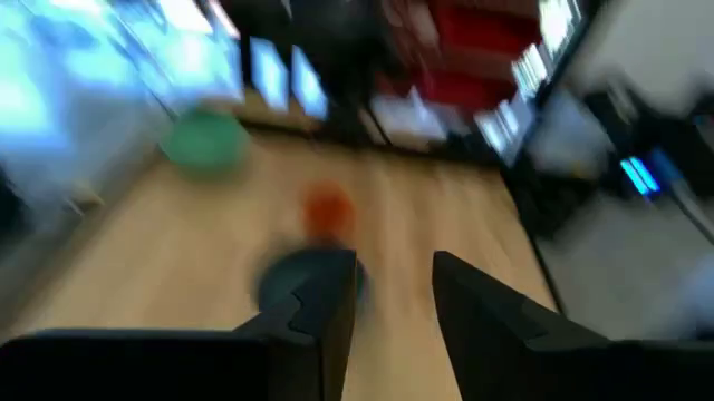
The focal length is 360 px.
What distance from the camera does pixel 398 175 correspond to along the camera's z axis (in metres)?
0.760

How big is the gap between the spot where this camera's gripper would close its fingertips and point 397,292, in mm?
452

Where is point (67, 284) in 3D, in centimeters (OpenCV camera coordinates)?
(-37.9, 10.4, 46.3)

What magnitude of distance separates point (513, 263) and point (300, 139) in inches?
19.45

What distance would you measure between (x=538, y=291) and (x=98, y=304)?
0.640 m

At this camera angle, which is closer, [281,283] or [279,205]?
[281,283]

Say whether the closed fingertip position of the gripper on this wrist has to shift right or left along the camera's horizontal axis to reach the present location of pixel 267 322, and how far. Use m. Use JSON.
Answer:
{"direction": "left", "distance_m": 0.026}

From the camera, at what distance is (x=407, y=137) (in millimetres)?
819

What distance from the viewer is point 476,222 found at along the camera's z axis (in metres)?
0.695

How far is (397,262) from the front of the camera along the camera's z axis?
0.588 metres

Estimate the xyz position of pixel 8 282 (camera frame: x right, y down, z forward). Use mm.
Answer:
(-430, 96, 437)

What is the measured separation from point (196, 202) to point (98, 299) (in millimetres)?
203

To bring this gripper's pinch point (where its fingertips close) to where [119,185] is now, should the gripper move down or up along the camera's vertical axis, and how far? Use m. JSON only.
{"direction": "up", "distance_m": 0.050}

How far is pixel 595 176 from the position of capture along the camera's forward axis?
33.99 inches

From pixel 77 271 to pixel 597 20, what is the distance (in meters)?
0.870

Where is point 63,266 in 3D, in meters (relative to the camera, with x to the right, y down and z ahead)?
(-0.399, 0.084, 0.479)

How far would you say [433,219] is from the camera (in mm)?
676

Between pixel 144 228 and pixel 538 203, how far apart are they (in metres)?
0.813

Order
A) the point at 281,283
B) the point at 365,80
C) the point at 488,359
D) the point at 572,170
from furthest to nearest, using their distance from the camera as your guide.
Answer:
the point at 572,170 → the point at 365,80 → the point at 281,283 → the point at 488,359

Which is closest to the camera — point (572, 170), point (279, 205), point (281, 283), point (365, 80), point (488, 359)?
point (488, 359)

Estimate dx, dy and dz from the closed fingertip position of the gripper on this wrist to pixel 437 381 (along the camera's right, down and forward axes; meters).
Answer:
(0.089, 0.207, 0.348)

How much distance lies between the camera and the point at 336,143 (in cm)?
80.6

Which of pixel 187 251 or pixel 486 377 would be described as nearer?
pixel 486 377

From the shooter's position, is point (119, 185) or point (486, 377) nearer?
point (486, 377)

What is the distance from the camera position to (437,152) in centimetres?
82.9

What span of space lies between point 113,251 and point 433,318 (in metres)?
0.468

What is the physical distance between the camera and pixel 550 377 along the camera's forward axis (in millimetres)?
51
